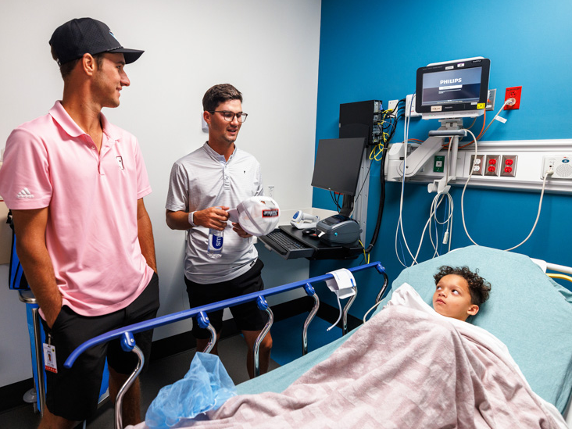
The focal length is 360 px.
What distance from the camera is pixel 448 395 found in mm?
1042

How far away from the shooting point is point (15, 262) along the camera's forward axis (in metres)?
1.71

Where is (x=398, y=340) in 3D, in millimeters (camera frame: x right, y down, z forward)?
(367, 412, 1187)

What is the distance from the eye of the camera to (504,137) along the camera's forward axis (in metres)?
2.02

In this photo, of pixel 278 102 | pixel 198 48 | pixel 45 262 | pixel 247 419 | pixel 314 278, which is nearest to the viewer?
pixel 247 419

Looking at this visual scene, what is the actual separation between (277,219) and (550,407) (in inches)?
44.1

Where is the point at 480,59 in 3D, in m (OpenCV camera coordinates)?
(1.00, -0.80, 1.84)

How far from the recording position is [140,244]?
160cm

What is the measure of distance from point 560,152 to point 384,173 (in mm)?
1046

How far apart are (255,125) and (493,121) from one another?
1.64 m

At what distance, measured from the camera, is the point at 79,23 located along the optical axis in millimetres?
1255

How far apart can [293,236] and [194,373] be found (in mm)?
1455

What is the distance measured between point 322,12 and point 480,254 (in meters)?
2.47

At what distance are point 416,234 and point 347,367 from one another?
1.51 meters

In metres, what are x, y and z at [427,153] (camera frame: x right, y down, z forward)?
(0.87, -0.38, 2.22)

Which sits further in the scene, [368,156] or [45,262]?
[368,156]

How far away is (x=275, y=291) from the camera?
139cm

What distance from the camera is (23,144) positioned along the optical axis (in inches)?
44.9

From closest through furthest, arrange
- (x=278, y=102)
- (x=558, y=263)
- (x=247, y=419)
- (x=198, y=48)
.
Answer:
(x=247, y=419) → (x=558, y=263) → (x=198, y=48) → (x=278, y=102)

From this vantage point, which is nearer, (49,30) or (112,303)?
(112,303)

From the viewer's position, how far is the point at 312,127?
324 cm

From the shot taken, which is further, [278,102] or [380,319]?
[278,102]

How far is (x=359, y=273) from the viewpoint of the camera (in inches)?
117
